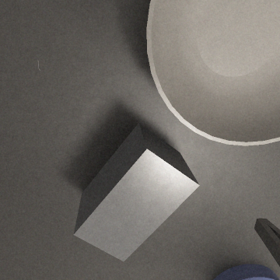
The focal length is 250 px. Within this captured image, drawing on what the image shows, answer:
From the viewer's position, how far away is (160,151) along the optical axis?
0.194 m

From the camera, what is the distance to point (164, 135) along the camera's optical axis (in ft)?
0.770

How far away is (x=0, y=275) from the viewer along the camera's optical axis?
0.281 meters

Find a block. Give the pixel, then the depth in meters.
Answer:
(133, 193), 0.186 meters

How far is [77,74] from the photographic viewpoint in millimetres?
205

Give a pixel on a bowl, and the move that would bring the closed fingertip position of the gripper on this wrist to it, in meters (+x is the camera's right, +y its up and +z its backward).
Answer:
(256, 64), offset (0.105, 0.097, -0.120)

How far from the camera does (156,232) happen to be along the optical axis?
27.9cm

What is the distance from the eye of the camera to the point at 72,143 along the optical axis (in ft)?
0.748

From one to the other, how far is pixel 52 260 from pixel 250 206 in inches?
9.06

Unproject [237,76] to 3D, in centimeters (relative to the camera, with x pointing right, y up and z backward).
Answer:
(8.2, 5.4, -21.7)

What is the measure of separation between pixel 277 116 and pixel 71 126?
17.2cm

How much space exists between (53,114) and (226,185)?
0.611 feet

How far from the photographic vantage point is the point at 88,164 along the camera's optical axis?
23.8 centimetres

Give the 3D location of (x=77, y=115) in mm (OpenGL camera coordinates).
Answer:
(-56, 22, -219)

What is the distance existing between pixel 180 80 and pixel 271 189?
161mm

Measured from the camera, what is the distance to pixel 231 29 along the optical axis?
20.2cm
